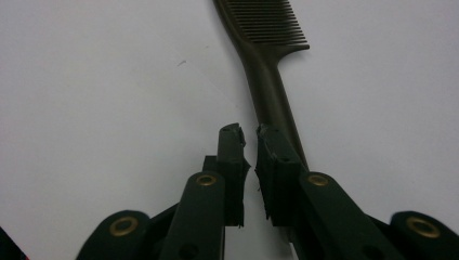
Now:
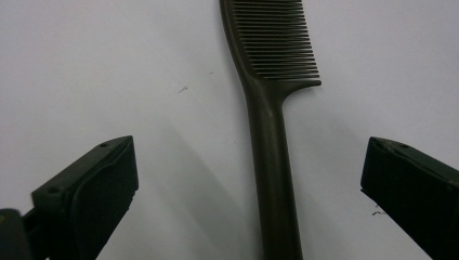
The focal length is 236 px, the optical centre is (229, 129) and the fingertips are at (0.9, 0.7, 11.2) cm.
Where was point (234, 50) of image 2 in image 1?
[227, 23]
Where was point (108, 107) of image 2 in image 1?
[110, 83]
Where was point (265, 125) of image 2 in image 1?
[263, 79]
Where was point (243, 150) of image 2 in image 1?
[245, 112]
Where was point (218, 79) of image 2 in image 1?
[214, 52]
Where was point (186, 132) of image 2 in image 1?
[189, 100]
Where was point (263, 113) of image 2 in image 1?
[260, 70]
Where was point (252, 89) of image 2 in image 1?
[247, 52]
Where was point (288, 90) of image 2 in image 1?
[281, 53]
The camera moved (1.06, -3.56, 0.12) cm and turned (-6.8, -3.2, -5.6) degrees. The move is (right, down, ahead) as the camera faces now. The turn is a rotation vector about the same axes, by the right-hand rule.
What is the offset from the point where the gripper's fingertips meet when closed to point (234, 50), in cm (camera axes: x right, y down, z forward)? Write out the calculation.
Same point in image 1: (227, 23)
Lens distortion: small
Corrected for the turn = (227, 23) rotated by (6.8, 3.2, 5.6) degrees = (253, -12)
Disparity in y = -12 − 50 = -62 px
Pixels from centre = -12 − 129 = -141 px
Depth = (focal length × move down − pixels from centre × move ahead) ÷ disparity = (236 × (-3.56) − (-141) × 0.12) ÷ (-62) = (-840.16 − (-16.92)) ÷ (-62) = -823.24 ÷ (-62) = 13.3 cm
Right of the camera = (x − centre x) × depth ÷ focal length = (234 − 229) × 13.3 ÷ 236 = 0.3 cm
Down from the camera = (y − centre y) × depth ÷ focal length = (50 − 129) × 13.3 ÷ 236 = -4.5 cm
Offset = (right, down, depth) − fingertips = (0.3, -4.5, 13.3) − (0.9, 0.7, 11.2) = (-0.6, -5.2, 2.1) cm
If I closed now, would that point be between the fingertips? no
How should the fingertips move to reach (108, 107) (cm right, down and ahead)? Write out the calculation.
Same point in image 1: (110, 83)
Lens distortion: small
Corrected for the turn = (110, 83) rotated by (6.8, 3.2, 5.6) degrees = (129, 44)
Disparity in y = 44 − 107 = -63 px
Pixels from centre = 44 − 129 = -85 px
Depth = (focal length × move down − pixels from centre × move ahead) ÷ disparity = (236 × (-3.56) − (-85) × 0.12) ÷ (-63) = (-840.16 − (-10.2)) ÷ (-63) = -829.96 ÷ (-63) = 13.2 cm
Right of the camera = (x − centre x) × depth ÷ focal length = (108 − 229) × 13.2 ÷ 236 = -6.8 cm
Down from the camera = (y − centre y) × depth ÷ focal length = (107 − 129) × 13.2 ÷ 236 = -1.2 cm
Offset = (right, down, depth) − fingertips = (-6.8, -1.2, 13.2) − (0.9, 0.7, 11.2) = (-7.7, -1.9, 2.0) cm
If I closed now, would that point be between the fingertips? no
